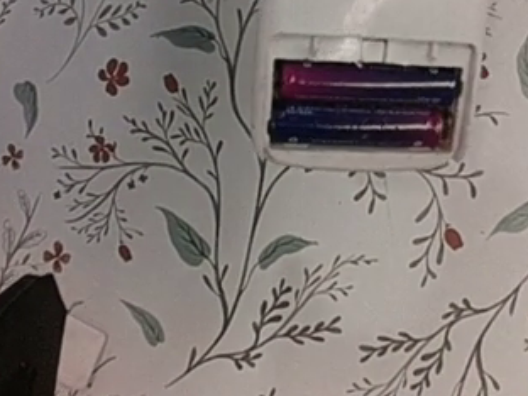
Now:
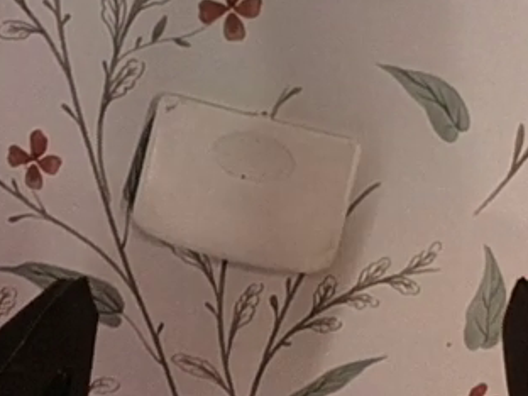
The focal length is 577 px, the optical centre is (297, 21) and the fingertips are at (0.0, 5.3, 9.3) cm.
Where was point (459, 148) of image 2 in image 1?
[158, 350]
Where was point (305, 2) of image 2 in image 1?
[89, 262]
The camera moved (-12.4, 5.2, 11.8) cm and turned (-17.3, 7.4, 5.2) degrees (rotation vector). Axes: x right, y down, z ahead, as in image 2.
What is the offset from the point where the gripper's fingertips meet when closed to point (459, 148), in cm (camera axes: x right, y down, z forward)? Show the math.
Match in image 1: (158, 350)
Lens distortion: too large to triangulate
Depth ≈ 13.6 cm
Right of the camera ≈ 4.0 cm
Down from the camera ≈ 3.1 cm
From the fingertips = (right, down, depth) - fingertips = (4.0, 3.1, 13.6) - (0.0, 5.3, 9.3) = (4.0, -2.2, 4.3) cm
Is that point where the fingertips would close? no
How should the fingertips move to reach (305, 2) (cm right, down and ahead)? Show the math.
Match in image 1: (89, 262)
Lens distortion: too large to triangulate
Depth ≈ 13.4 cm
Right of the camera = (x - centre x) * depth / focal length = (305 - 297) * 13.4 / 577 = 0.2 cm
Down from the camera = (y - centre y) * depth / focal length = (2 - 21) * 13.4 / 577 = -0.4 cm
From the fingertips = (right, down, depth) - fingertips = (0.2, -0.4, 13.4) - (0.0, 5.3, 9.3) = (0.2, -5.7, 4.1) cm
Is that point where the fingertips would close? no
